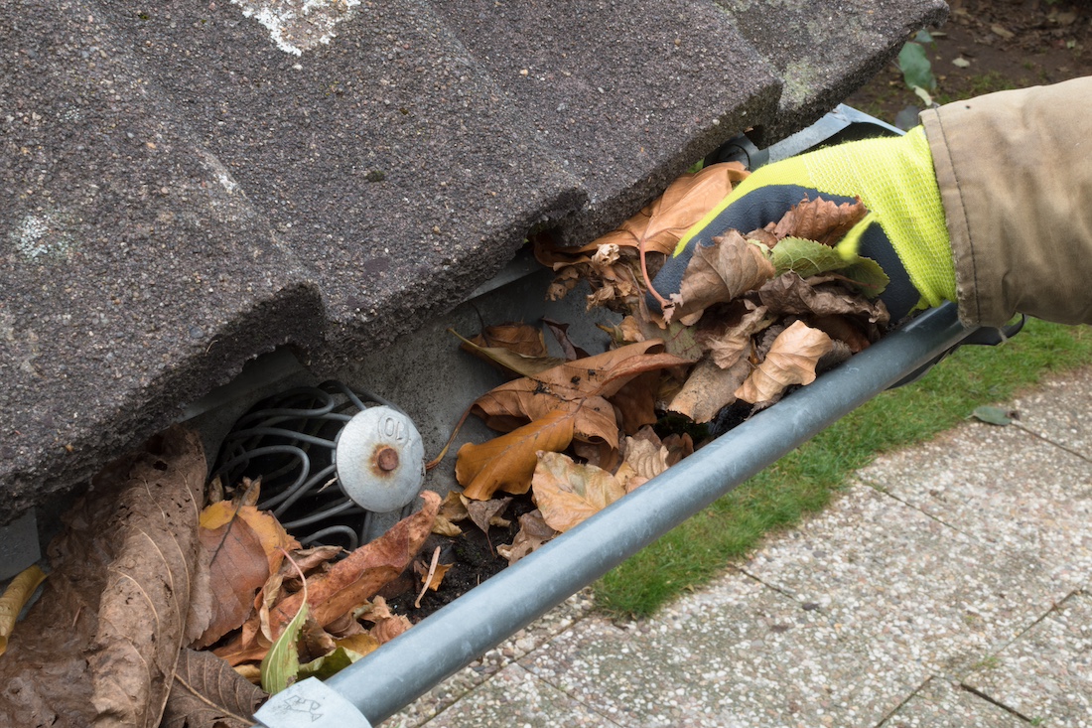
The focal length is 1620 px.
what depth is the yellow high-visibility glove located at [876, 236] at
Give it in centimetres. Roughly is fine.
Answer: 101 centimetres
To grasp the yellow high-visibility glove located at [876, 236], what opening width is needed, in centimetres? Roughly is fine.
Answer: 11 centimetres
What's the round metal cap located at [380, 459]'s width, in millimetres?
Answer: 60 millimetres
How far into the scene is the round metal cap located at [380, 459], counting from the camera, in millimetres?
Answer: 917 millimetres
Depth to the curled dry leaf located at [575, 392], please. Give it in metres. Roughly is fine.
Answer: 1.03 metres
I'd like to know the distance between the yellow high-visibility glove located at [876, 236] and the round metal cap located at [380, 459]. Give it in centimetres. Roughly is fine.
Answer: 34 centimetres
